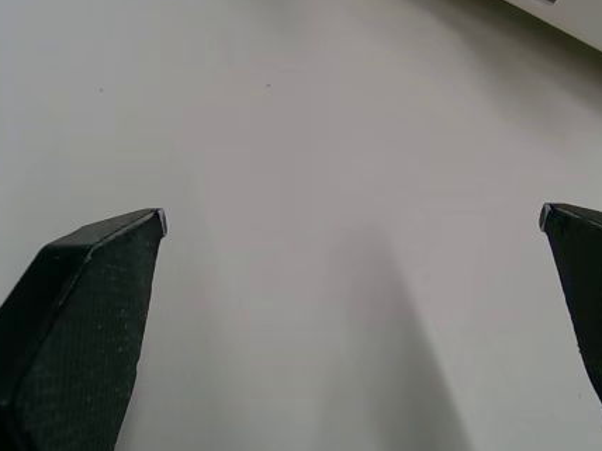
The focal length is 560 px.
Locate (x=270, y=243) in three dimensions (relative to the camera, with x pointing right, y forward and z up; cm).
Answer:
(-0.9, 16.4, -0.5)

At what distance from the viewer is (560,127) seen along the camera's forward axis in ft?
0.625

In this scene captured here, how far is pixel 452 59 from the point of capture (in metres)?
0.213

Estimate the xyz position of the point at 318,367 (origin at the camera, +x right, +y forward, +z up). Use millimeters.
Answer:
(5, 142, -36)

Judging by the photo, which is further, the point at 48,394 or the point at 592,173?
the point at 592,173

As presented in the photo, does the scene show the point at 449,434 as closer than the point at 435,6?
Yes

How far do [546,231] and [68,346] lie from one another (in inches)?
3.24

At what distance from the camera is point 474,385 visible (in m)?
0.136

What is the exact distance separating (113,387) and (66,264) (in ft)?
0.063

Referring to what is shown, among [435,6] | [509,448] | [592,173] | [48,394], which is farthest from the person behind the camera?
[435,6]

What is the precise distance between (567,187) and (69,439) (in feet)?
0.523

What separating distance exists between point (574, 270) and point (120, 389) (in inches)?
2.88

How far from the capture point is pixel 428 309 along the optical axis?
0.489ft

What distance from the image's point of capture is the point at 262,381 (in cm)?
14.0

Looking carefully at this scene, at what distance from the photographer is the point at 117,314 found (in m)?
0.082

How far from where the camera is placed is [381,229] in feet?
0.543

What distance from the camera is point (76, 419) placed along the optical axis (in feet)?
0.226

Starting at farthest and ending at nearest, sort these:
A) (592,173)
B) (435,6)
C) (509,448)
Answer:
(435,6)
(592,173)
(509,448)

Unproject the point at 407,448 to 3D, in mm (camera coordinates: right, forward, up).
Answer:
(25, 129, -52)

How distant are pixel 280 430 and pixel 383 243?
5.9 centimetres

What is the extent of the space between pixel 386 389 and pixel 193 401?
0.046m

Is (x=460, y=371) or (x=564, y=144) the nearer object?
(x=460, y=371)

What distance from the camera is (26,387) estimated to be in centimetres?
6.0
